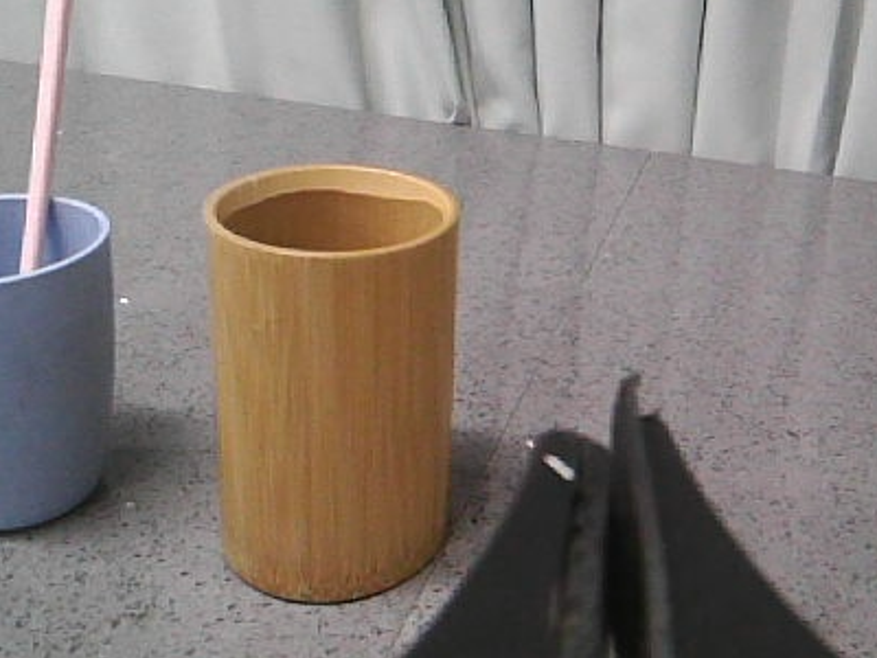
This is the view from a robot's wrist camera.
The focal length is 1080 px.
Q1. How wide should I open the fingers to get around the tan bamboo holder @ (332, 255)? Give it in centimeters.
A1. 7.6 centimeters

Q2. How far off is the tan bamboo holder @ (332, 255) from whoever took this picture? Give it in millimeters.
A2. 324 millimeters

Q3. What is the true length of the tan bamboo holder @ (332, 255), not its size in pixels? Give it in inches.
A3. 5.9 inches

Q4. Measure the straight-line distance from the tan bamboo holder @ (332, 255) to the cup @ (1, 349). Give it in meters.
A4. 0.123 meters

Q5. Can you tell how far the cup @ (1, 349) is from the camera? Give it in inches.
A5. 14.0 inches

